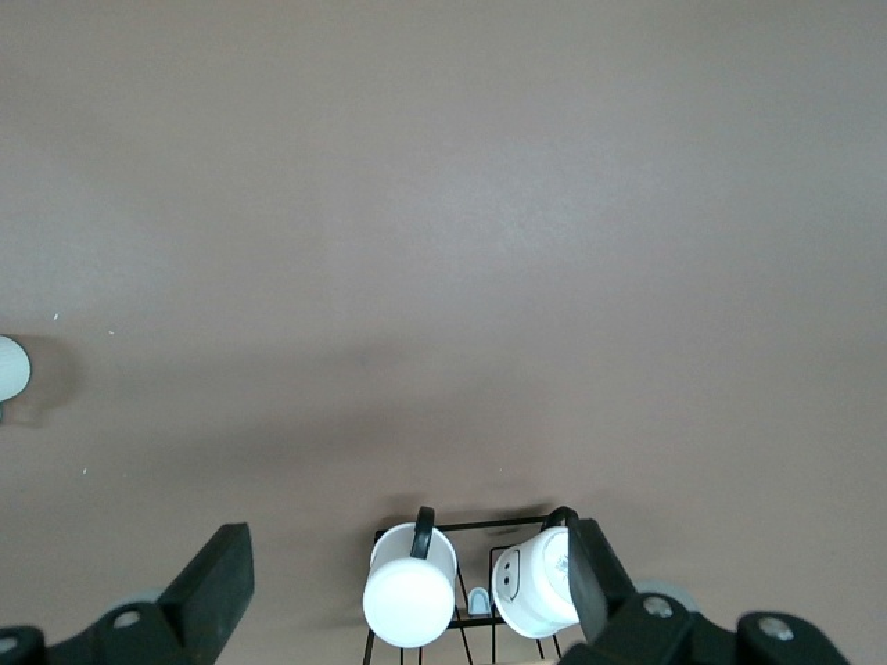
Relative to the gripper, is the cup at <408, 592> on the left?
Yes.
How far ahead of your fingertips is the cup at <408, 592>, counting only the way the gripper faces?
About 310 mm.
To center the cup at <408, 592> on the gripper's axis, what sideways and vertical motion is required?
22 mm to the left, 218 mm down.
